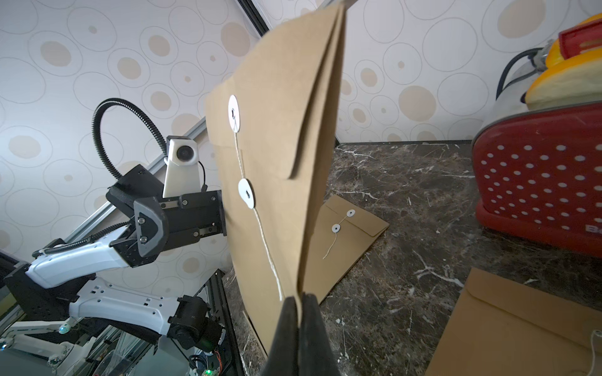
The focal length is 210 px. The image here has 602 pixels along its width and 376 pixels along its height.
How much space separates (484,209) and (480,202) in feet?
0.06

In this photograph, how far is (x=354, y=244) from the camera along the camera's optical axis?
50.8cm

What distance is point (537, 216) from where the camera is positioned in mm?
281

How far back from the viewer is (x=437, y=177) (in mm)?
496

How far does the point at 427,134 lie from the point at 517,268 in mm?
418

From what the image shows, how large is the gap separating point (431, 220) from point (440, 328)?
0.19m

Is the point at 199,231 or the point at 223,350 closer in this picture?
the point at 199,231

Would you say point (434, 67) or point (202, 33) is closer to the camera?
point (434, 67)

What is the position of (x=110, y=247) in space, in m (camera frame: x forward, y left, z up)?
(0.344, 0.311, -0.093)

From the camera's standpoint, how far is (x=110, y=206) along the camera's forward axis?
2.165 ft

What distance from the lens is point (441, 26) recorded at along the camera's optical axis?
0.43 meters

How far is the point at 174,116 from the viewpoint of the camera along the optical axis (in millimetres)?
717

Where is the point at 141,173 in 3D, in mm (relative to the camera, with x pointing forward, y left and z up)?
(340, 257, 20)

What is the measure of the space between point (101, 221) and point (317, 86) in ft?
2.86

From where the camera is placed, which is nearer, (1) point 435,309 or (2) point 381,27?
(1) point 435,309

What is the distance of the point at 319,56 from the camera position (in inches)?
2.40

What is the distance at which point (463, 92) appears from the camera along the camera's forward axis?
48.3 cm
